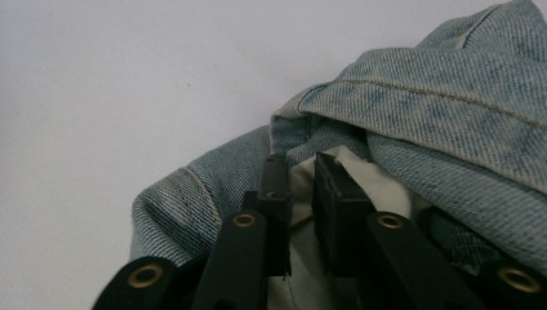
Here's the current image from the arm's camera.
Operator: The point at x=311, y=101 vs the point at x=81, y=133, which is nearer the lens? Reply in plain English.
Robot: In the comparison between the point at x=311, y=101 and the point at x=81, y=133, the closer to the camera is the point at x=311, y=101.
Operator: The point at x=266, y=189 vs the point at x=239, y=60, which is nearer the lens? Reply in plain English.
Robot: In the comparison between the point at x=266, y=189 and the point at x=239, y=60, the closer to the camera is the point at x=266, y=189.
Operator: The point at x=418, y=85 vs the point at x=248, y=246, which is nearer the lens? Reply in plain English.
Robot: In the comparison between the point at x=418, y=85 and the point at x=248, y=246, the closer to the camera is the point at x=248, y=246.
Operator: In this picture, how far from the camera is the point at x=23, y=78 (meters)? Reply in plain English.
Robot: By my estimate, the point at x=23, y=78 is 0.180 metres from the camera.
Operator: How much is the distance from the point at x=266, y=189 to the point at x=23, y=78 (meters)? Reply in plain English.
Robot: The real-world distance between the point at x=266, y=189 and the point at x=23, y=78 is approximately 0.197 metres.
